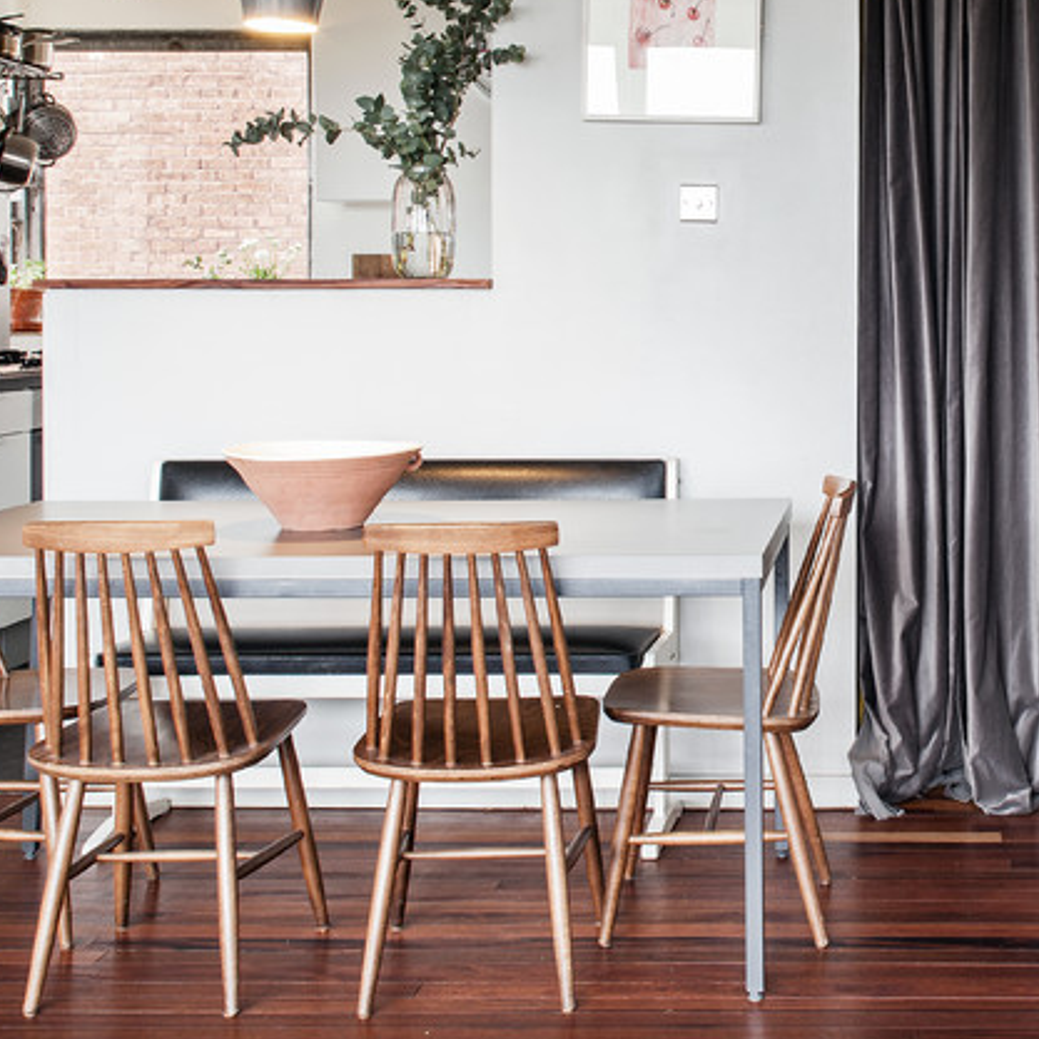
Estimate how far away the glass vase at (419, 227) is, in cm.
407.4
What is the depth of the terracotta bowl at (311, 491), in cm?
303.1
